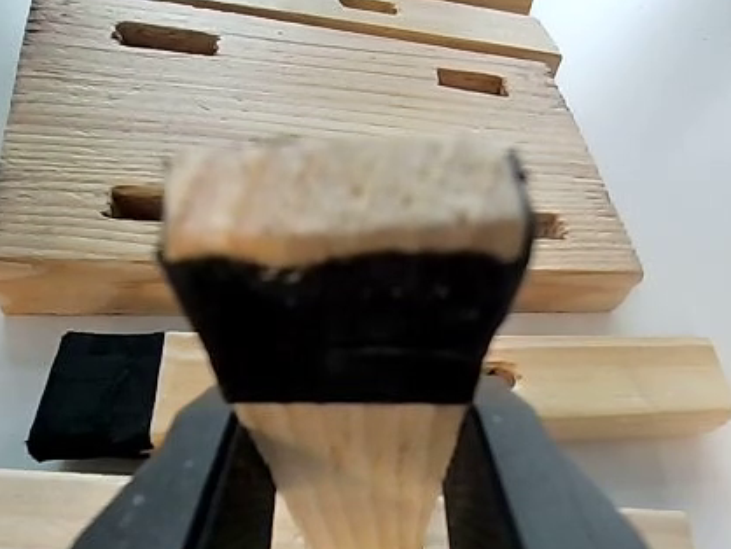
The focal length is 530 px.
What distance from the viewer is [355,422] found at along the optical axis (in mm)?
66

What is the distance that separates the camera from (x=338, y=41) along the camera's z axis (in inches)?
9.83

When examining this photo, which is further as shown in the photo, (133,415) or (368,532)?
(133,415)

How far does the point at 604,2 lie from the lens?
0.380 meters

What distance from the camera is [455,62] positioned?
0.855 feet

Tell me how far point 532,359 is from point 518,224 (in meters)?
0.133

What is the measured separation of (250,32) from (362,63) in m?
0.048

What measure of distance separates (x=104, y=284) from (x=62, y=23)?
0.113 m

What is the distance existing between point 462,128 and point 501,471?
19.0 cm

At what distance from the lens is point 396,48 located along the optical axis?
25.7 centimetres

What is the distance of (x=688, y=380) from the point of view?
0.183 metres

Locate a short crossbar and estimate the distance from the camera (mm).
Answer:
(343, 478), 76 mm

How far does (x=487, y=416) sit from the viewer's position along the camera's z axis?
72 mm

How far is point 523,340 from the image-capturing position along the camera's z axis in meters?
0.181

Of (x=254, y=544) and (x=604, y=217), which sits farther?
(x=604, y=217)

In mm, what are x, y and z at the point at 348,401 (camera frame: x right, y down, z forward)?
(-2, 15, 63)

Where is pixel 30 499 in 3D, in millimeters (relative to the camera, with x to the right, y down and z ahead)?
(-84, 56, 129)

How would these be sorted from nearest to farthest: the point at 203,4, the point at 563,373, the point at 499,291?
1. the point at 499,291
2. the point at 563,373
3. the point at 203,4
